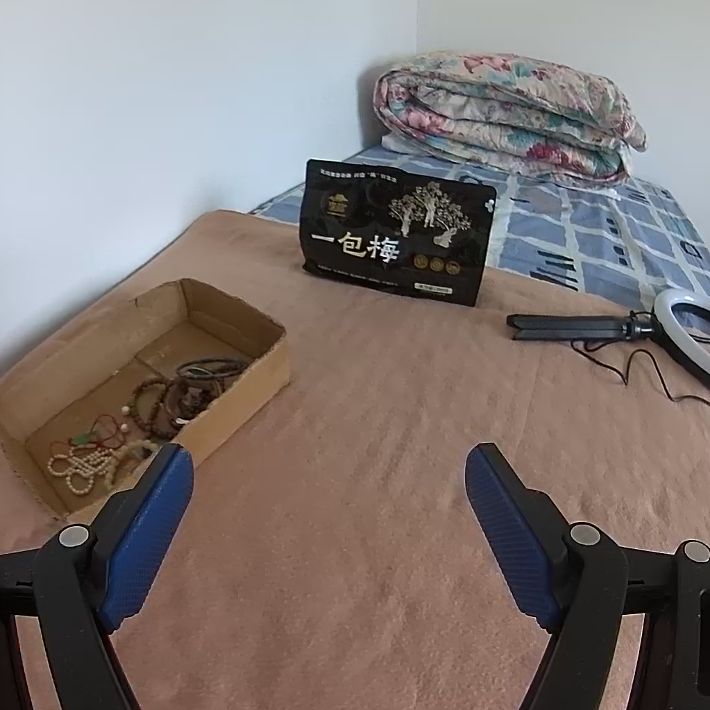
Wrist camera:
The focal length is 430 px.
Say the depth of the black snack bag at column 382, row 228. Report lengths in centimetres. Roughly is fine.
It's roughly 50 centimetres from the lens.
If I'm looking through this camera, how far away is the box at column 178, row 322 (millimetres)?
The camera is 466 millimetres from the box at column 178, row 322.
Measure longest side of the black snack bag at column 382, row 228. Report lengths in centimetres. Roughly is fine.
My estimate is 23 centimetres.
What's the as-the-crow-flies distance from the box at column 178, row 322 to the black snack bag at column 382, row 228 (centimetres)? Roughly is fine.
My estimate is 26 centimetres.
